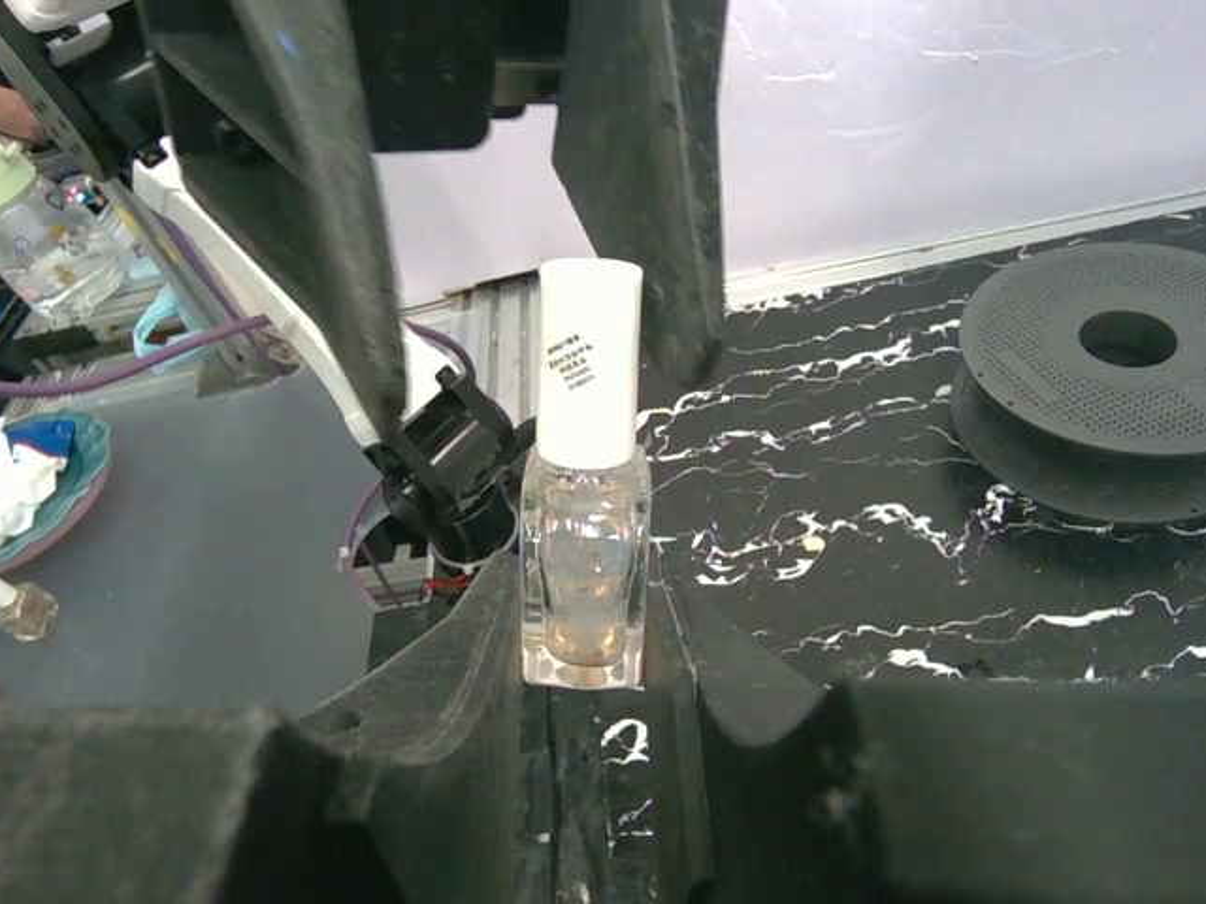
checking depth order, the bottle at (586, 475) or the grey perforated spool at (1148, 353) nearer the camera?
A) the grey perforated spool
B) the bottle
B
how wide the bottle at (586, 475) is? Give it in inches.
0.8 inches
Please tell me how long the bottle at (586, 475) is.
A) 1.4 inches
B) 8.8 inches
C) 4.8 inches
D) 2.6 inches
D
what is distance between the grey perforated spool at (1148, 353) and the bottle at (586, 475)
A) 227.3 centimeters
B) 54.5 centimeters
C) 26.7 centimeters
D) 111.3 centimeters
B
